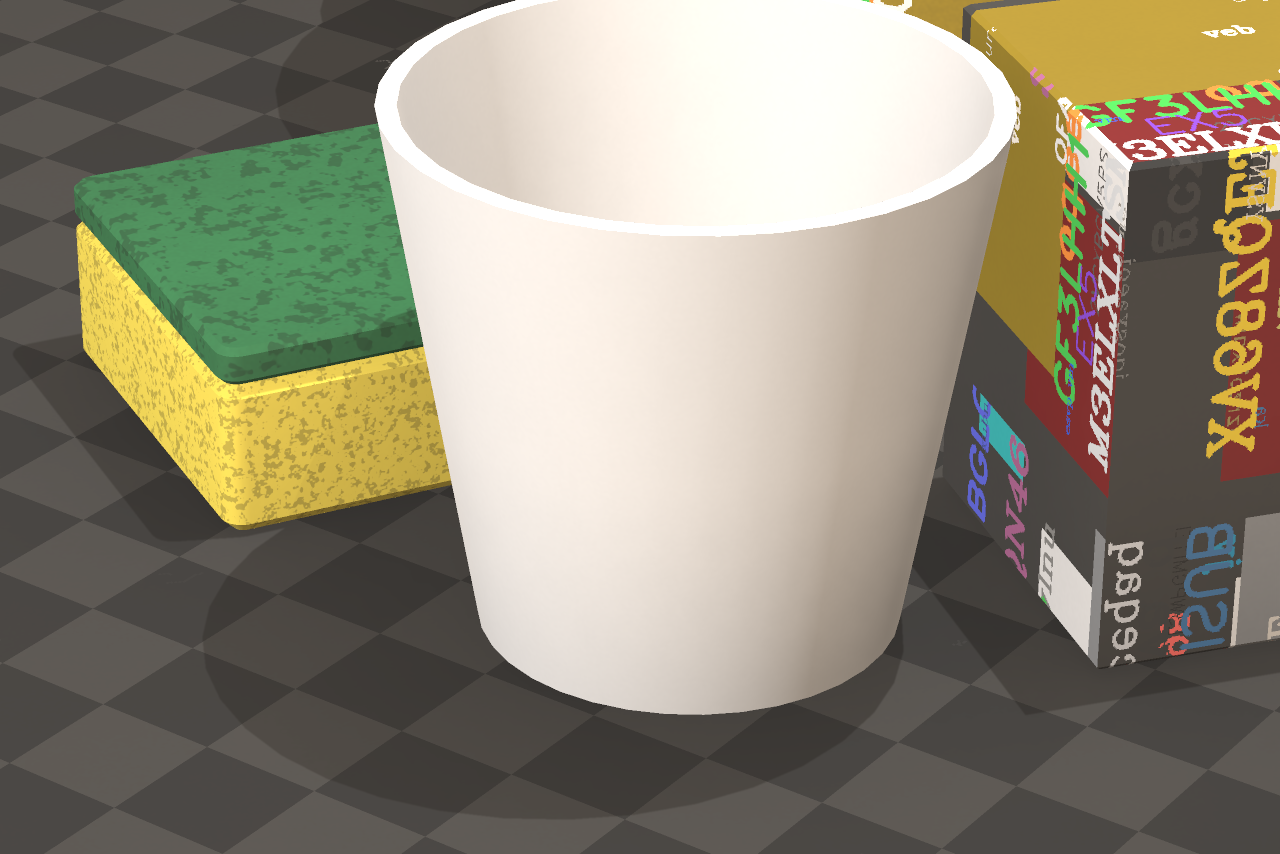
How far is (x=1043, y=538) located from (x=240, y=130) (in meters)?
0.21

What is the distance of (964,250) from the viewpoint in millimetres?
576

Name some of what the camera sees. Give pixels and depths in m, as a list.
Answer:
- cup [693,372]: 0.563 m

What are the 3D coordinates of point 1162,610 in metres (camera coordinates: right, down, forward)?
(0.073, 0.026, 0.606)

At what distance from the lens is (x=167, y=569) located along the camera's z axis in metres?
0.63

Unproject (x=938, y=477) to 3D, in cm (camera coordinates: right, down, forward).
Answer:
(4.6, 0.8, 66.1)

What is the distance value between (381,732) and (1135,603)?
0.350ft

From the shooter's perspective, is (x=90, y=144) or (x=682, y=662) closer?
(x=682, y=662)

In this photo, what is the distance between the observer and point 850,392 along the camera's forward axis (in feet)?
1.88

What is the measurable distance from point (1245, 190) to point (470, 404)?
0.11m

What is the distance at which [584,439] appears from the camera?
574mm

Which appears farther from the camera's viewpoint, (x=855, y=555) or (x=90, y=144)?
(x=90, y=144)

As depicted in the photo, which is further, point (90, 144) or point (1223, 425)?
point (90, 144)

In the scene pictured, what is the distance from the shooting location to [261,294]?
645 millimetres

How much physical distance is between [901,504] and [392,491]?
0.09 metres

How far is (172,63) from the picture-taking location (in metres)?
0.80

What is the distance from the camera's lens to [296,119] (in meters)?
0.78

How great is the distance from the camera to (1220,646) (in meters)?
0.61
